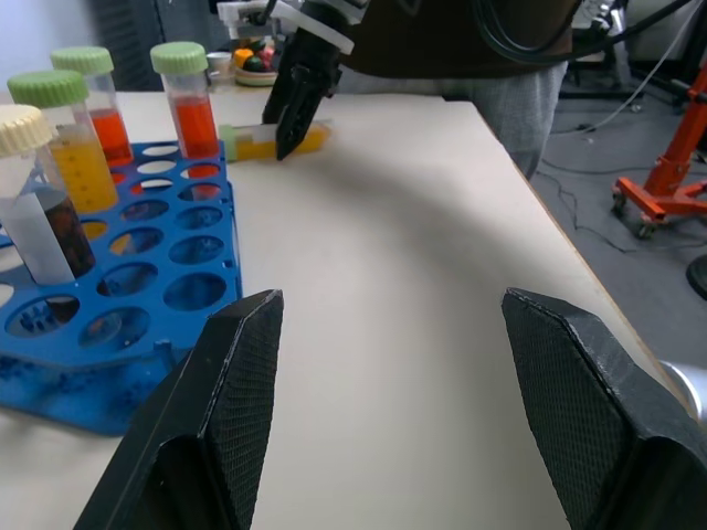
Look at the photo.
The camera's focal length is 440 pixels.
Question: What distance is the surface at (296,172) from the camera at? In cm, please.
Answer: Roughly 41.6 centimeters.

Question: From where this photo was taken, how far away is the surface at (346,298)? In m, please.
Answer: It's roughly 0.270 meters from the lens.

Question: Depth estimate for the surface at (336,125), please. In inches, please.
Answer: Its depth is about 21.1 inches.

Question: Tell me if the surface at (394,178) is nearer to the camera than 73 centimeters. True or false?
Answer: True.

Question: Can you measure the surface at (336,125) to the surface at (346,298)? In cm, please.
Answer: Roughly 32.9 centimeters in a straight line.

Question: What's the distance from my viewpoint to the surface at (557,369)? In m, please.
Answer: Maybe 0.077 meters.

